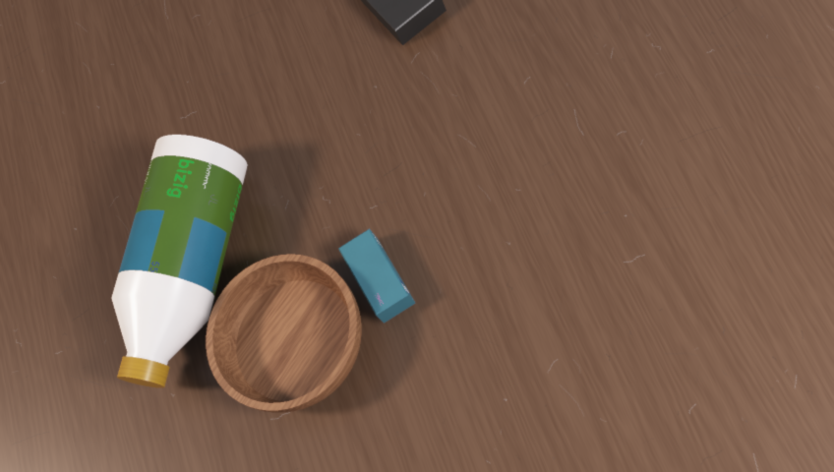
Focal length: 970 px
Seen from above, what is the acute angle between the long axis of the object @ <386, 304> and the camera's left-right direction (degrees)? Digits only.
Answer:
61
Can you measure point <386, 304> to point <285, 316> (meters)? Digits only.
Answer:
0.073
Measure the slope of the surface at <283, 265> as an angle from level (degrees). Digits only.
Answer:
82
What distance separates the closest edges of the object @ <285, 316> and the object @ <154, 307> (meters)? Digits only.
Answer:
0.005
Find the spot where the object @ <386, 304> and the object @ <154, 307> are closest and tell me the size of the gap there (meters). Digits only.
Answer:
0.077
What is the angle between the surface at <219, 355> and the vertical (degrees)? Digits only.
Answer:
6
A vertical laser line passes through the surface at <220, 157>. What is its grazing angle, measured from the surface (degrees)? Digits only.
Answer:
35
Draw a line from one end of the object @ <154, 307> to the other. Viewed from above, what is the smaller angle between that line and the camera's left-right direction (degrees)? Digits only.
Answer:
80
